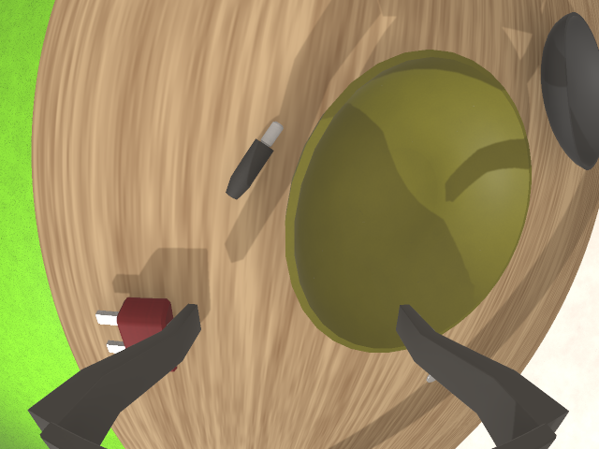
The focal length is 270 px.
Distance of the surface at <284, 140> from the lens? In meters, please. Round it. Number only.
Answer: 0.12
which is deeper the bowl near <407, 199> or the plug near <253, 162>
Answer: bowl
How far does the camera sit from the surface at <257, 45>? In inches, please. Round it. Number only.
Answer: 4
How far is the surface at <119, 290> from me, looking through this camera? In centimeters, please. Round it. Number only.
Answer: 12
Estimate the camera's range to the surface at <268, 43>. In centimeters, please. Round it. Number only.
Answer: 10
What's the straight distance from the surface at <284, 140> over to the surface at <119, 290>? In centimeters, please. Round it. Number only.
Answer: 12
